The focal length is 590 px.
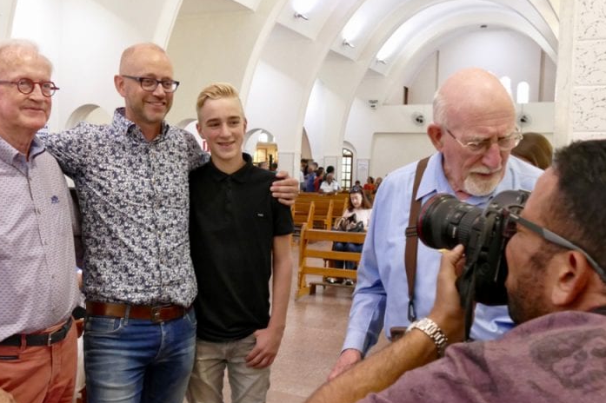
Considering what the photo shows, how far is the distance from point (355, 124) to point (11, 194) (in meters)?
22.0

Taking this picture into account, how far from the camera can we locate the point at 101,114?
36.7 ft

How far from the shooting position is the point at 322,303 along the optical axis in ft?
22.4

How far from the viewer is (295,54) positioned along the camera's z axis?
49.0 feet

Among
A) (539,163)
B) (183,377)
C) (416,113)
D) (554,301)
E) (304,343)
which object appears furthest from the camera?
(416,113)

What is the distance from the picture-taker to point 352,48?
1772 centimetres

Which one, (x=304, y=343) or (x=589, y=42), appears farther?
(x=304, y=343)

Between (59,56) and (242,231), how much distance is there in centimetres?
934

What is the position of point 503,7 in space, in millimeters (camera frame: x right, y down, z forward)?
(7019, -6795, 21379)

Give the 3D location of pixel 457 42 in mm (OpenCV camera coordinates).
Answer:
(6228, -6426, 24512)

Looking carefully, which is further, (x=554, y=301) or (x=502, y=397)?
(x=554, y=301)

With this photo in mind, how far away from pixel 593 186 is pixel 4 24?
7.65 m

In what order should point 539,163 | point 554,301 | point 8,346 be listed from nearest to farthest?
point 554,301 < point 8,346 < point 539,163

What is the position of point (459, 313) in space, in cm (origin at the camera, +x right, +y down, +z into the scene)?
(26, 19, 101)

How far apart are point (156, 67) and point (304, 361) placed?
320 centimetres

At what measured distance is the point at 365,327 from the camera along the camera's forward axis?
1.74m

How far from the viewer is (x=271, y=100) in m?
15.4

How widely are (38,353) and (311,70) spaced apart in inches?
541

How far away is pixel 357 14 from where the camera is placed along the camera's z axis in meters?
17.4

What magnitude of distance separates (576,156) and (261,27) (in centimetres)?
1119

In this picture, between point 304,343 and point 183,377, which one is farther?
point 304,343

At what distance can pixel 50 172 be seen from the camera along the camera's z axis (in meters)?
1.78

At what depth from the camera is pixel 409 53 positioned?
22580 millimetres
